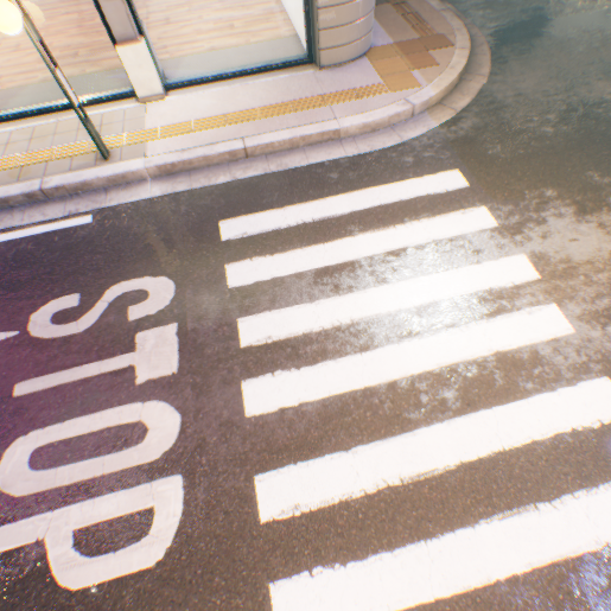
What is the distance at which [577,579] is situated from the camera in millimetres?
2601

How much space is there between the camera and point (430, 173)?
4.91 metres

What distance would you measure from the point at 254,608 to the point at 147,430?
1619 mm

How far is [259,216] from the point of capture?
4.76m

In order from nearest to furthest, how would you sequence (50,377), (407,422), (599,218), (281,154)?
(407,422)
(50,377)
(599,218)
(281,154)

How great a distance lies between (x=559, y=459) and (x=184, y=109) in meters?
6.45

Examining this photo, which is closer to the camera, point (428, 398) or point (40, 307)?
point (428, 398)

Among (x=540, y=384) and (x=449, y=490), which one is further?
(x=540, y=384)

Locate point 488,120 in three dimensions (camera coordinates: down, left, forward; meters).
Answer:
(-2.72, -2.68, 5.42)

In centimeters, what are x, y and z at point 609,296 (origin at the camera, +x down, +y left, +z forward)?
(-10, -304, 372)

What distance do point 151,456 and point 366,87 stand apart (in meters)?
5.74

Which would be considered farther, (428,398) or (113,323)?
(113,323)

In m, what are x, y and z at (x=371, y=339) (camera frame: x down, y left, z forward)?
(0.33, -0.65, 3.70)

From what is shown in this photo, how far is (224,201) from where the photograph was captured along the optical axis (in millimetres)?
4971

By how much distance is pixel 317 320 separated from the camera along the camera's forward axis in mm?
3875

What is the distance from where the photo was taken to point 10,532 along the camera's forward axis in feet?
10.2

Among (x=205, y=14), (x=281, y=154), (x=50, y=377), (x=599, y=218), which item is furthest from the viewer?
(x=205, y=14)

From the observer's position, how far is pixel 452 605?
8.52 feet

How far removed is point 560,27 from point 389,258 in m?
6.42

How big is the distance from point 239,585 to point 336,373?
5.73ft

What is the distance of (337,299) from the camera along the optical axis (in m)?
3.99

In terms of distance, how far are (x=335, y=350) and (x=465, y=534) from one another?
5.78ft

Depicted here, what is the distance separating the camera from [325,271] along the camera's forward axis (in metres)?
4.21
